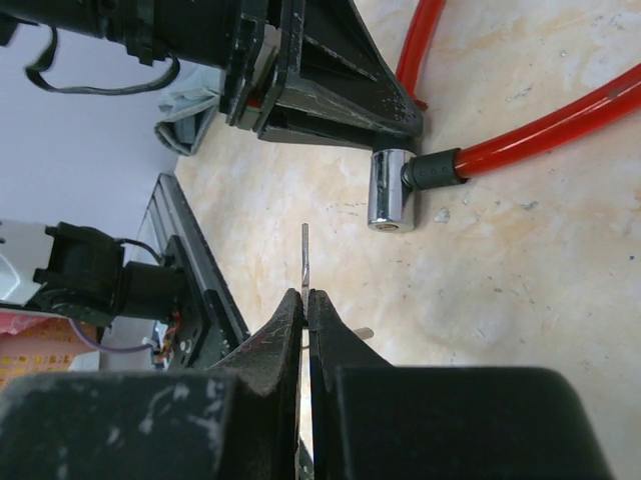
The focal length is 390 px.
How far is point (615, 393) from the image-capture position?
12.8cm

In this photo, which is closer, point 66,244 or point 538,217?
point 538,217

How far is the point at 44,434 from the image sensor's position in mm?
31

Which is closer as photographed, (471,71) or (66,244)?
(471,71)

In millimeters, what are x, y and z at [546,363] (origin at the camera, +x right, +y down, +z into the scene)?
(85, 45, 145)

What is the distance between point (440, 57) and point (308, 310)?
17.6cm

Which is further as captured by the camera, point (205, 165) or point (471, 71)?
point (205, 165)

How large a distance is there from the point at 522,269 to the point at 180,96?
497 mm

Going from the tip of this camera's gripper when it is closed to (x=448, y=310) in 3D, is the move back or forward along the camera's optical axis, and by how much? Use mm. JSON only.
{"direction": "forward", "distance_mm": 35}

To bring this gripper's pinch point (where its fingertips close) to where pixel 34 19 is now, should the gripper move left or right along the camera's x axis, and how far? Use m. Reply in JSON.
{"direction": "left", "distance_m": 0.116}

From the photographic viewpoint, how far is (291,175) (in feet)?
1.069

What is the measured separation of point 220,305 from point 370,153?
0.766 ft

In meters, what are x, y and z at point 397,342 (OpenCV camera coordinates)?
(0.040, 0.052, 0.204)

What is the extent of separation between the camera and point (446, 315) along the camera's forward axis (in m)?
0.184

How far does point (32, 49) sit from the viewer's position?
532 millimetres

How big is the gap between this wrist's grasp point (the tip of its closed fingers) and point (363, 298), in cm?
8.7

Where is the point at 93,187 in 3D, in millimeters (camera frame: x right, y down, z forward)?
(-381, -94, 654)

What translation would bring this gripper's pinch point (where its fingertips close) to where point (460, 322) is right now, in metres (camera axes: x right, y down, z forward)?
(0.067, 0.016, 0.028)

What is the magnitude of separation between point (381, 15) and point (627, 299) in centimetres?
23.7

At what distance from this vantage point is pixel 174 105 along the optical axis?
0.529m

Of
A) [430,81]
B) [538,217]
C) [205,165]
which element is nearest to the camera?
[538,217]

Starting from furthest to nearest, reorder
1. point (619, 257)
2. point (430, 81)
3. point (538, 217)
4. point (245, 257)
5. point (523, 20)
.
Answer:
1. point (245, 257)
2. point (430, 81)
3. point (523, 20)
4. point (538, 217)
5. point (619, 257)

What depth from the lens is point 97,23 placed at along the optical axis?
16.6cm

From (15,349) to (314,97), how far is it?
2.549ft

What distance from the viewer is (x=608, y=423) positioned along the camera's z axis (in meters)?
0.127

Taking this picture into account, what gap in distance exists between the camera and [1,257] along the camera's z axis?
32.9 cm

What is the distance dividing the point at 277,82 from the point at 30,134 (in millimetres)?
596
